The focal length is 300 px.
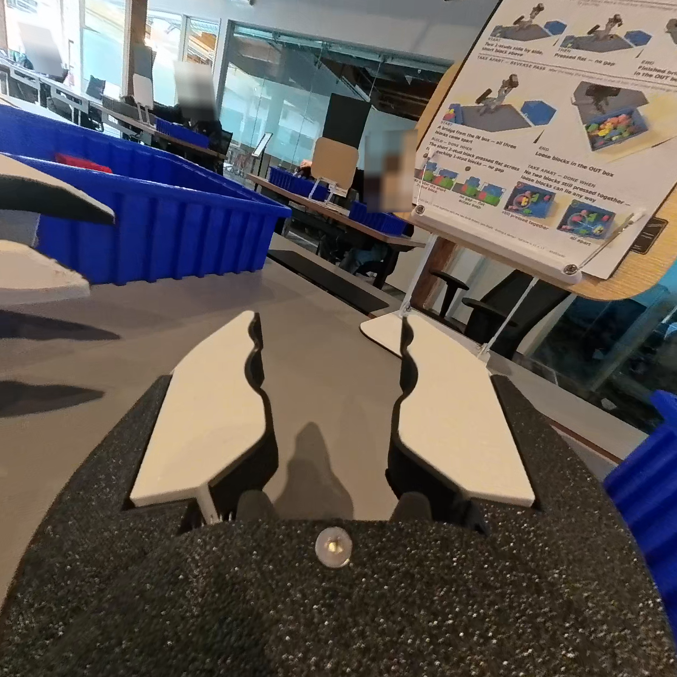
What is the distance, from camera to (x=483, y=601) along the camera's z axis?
43 millimetres

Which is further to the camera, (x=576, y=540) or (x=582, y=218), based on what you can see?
(x=582, y=218)

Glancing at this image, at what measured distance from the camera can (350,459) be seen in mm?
212

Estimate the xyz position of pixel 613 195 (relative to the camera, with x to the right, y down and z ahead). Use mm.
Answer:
(304, -160, 342)

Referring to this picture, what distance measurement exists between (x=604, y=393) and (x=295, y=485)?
3.19 meters

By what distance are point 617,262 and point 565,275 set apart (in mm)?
54

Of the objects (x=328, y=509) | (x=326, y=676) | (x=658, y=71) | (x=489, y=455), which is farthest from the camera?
(x=658, y=71)

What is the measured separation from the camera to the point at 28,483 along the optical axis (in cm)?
13.3

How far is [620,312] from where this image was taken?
123.99 inches

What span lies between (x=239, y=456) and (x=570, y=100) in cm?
51.8

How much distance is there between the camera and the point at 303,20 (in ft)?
12.93

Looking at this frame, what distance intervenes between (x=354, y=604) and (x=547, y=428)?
5.9 cm

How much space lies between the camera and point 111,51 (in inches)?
172.79

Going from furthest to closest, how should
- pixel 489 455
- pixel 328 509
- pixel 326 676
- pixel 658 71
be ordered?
pixel 658 71
pixel 328 509
pixel 489 455
pixel 326 676

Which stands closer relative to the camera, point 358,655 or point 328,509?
point 358,655

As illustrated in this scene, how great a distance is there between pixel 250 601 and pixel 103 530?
3.2 cm

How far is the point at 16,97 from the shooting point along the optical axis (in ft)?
12.93

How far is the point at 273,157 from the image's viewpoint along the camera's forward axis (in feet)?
15.43

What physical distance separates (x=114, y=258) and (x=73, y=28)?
7.16 metres

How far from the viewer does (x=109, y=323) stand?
243mm

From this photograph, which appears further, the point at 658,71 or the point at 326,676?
the point at 658,71

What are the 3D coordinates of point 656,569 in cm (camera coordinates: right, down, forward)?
(18.6, 13.5, 18.2)

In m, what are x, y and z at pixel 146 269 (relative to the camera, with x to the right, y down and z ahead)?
(-0.201, -0.073, 0.314)
